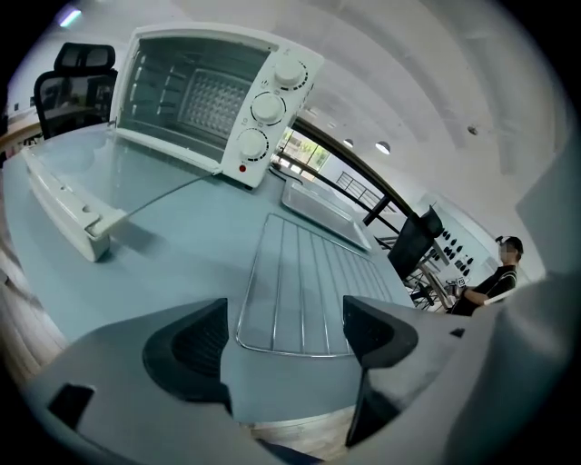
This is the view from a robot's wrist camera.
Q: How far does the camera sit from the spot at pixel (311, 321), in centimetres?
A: Close to 13.5 centimetres.
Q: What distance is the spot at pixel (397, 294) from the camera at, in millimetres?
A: The spot at pixel (397, 294) sits about 290 millimetres away.
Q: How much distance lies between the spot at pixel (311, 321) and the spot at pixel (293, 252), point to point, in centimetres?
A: Looks like 10.0 centimetres.
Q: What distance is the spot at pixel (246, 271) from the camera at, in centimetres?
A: Maybe 14.3 centimetres.
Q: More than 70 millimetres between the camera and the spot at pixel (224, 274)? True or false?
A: True.
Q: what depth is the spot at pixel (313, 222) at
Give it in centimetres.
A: Its depth is about 31.7 centimetres.
